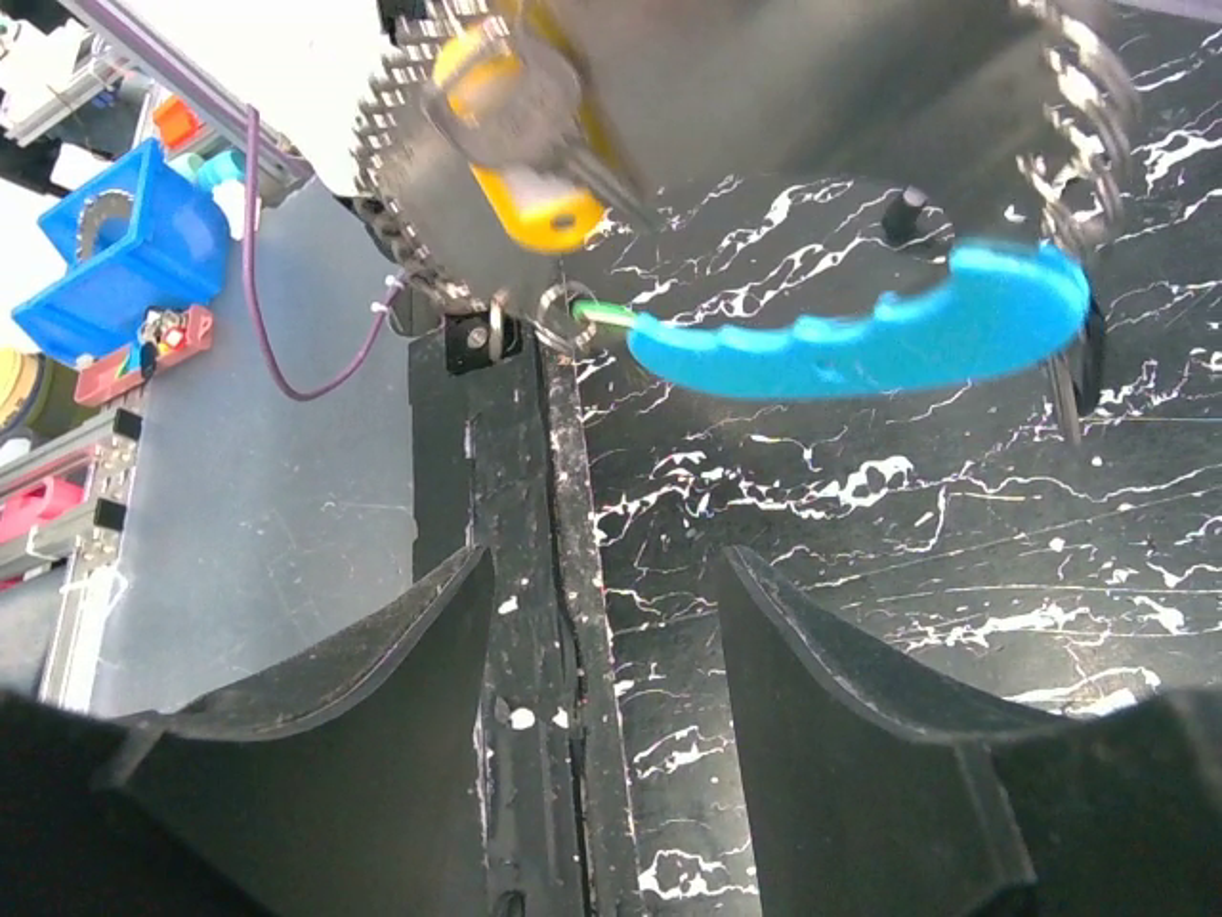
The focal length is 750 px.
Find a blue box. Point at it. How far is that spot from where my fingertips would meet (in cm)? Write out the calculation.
Where the fingertips would meet: at (604, 565), depth ≈ 14.9 cm
Blue box: at (163, 258), depth ≈ 78.5 cm
Forward = object depth - fingertip depth = 78.5 - 14.9 = 63.6 cm
Right of the fingertips ≈ -47.4 cm
Down from the fingertips ≈ -23.9 cm
Straight-line distance = √(forward² + right² + down²) = √(63.6² + (-47.4)² + (-23.9)²) = 82.8 cm
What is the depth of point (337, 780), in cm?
6.6
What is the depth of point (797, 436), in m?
0.47
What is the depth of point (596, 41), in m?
0.10
